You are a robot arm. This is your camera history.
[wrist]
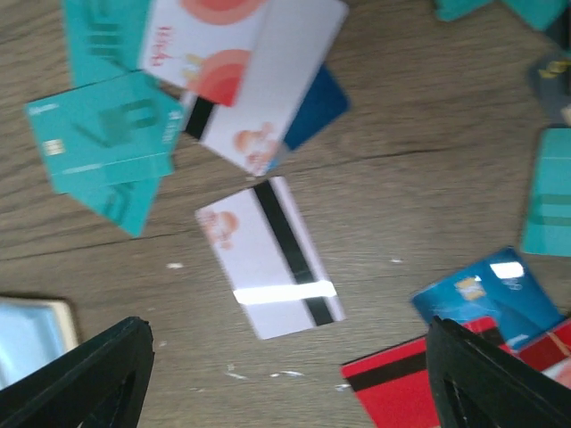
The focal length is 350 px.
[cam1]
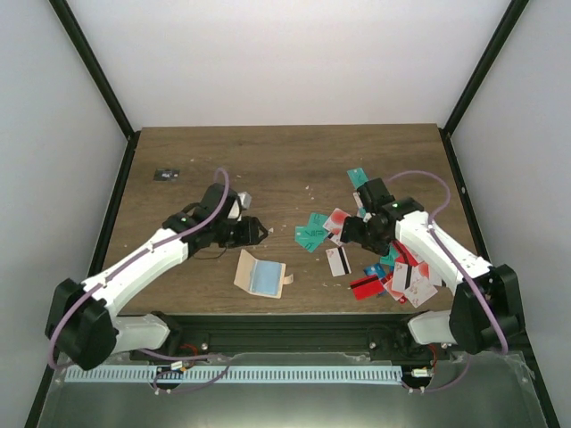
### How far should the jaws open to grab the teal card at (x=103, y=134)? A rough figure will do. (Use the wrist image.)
Around 5cm across.

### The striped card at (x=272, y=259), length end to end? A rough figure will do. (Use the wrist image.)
Around 9cm long.

